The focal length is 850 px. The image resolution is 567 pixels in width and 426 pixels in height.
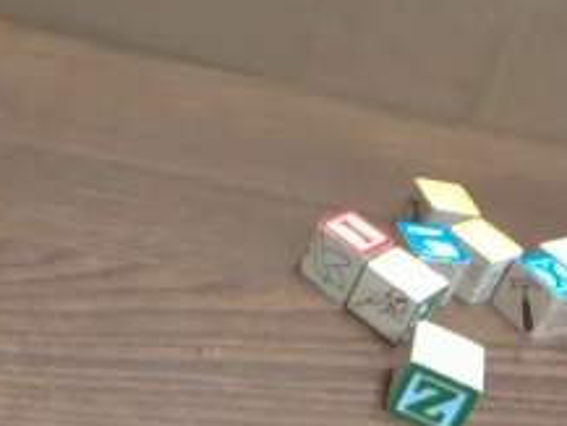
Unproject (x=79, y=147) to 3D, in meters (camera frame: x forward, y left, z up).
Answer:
(0.470, 0.116, 0.037)

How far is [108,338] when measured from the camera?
1.160 ft

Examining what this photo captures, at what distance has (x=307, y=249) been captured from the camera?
0.463m

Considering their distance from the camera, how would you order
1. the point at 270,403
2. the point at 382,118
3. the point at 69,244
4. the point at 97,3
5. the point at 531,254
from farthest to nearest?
the point at 382,118 > the point at 97,3 > the point at 531,254 > the point at 69,244 > the point at 270,403

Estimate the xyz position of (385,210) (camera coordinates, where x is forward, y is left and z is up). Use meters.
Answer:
(0.526, -0.059, 0.002)

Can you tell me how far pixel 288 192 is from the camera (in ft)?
1.660

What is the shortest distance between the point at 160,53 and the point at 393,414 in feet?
1.121

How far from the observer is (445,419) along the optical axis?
0.372 metres

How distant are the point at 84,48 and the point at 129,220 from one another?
20.6cm

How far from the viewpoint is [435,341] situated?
0.380m

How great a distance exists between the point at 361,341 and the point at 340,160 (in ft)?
0.585

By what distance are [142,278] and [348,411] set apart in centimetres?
10.8

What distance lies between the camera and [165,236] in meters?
0.428

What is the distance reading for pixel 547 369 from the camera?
0.446m

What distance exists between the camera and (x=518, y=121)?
697mm

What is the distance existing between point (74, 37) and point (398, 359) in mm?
330

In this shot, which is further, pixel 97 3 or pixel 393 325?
pixel 97 3

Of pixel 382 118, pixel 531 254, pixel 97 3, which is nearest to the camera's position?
pixel 531 254

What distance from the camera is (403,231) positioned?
44.9 centimetres

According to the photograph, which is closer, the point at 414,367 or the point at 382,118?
the point at 414,367

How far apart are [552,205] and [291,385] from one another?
0.309 meters

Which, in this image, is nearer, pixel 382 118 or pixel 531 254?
pixel 531 254

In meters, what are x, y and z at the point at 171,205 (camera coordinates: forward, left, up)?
(0.453, 0.061, 0.004)
